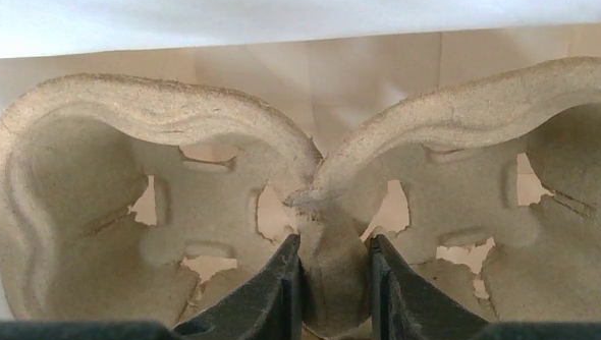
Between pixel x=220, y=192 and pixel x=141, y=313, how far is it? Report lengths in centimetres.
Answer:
5.3 cm
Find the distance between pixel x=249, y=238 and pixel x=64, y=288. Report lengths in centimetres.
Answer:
6.5 cm
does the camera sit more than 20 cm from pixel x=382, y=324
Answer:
no
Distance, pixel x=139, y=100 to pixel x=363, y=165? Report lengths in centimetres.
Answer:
6.4 cm
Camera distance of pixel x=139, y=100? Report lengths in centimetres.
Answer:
12.6 cm
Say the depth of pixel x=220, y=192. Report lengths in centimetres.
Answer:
17.3 cm
